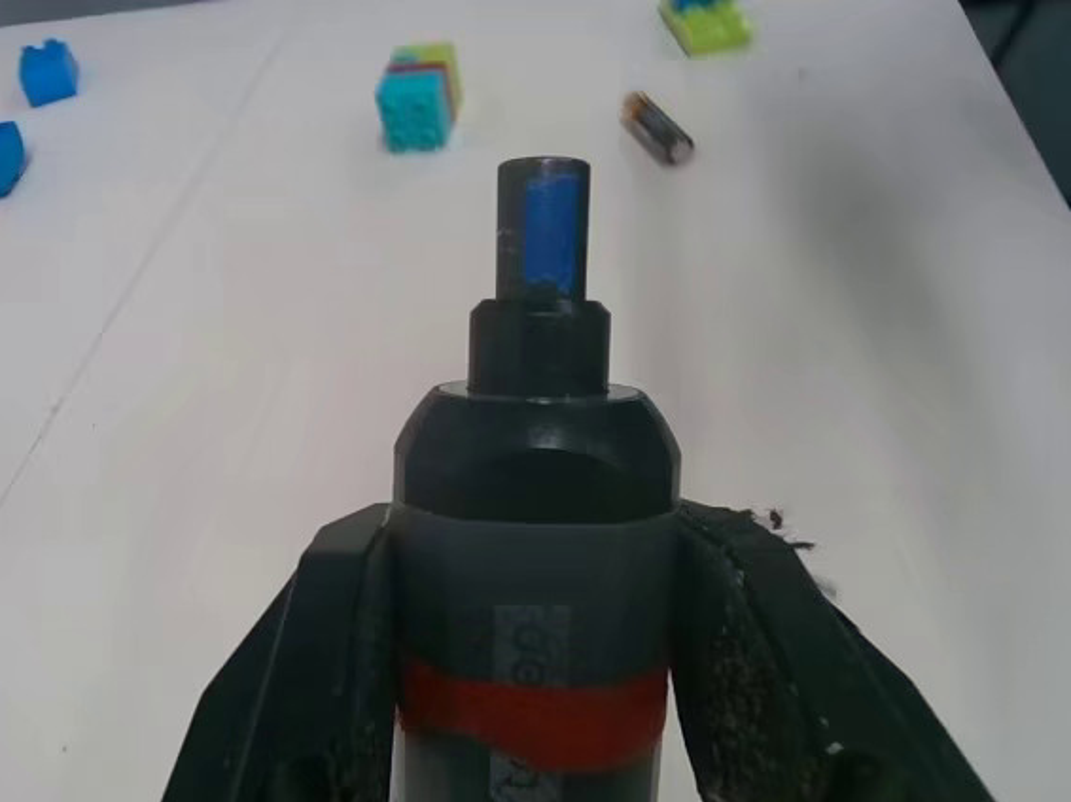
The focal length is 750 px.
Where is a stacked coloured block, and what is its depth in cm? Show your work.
Location: (419, 97)
Opposite edges: (417, 44), (417, 152)
Size in the image = 152 - 44 = 108 px
True size ≈ 5.6 cm
Depth = focal length * true size / size in the image = 750 * 5.6 / 108 = 38.9 cm
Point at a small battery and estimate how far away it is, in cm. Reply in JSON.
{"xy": [657, 129], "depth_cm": 34.3}
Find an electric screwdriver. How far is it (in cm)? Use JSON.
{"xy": [538, 568], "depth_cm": 7.6}
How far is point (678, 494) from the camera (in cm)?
8.4
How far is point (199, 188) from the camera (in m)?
0.394
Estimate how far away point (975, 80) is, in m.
0.348
